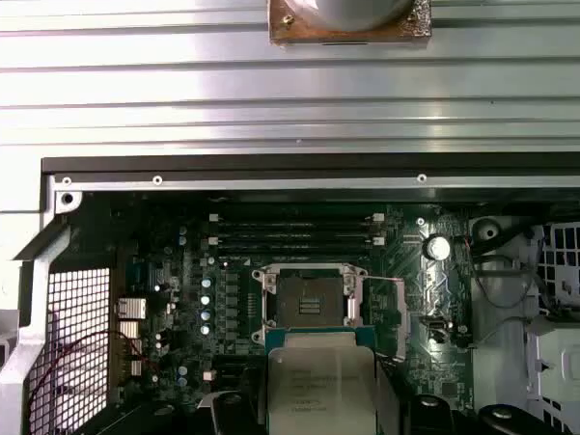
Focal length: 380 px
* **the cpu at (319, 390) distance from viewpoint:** 0.147 m.
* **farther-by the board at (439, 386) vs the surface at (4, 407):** 0.130 m.
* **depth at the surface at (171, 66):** 0.389 m.
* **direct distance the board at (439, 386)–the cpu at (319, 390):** 0.231 m.
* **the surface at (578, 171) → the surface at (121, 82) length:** 0.392 m.
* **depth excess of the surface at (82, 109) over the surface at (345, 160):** 0.193 m.
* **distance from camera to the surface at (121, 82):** 0.390 m.
